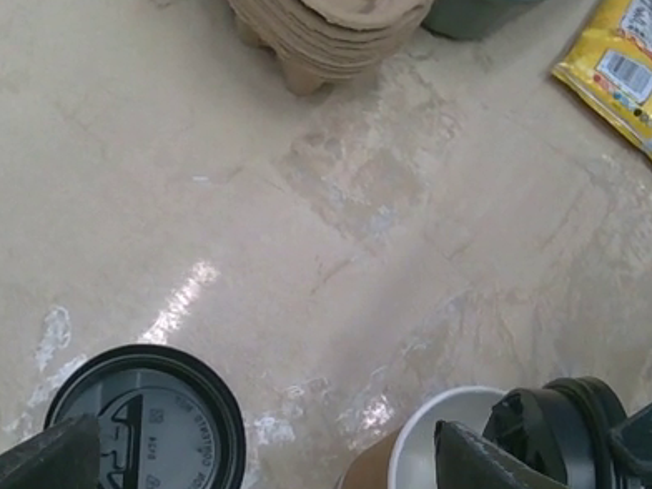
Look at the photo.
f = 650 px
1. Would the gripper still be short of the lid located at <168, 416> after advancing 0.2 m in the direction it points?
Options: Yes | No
No
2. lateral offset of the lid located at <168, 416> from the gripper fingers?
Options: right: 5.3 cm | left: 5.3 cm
left: 5.3 cm
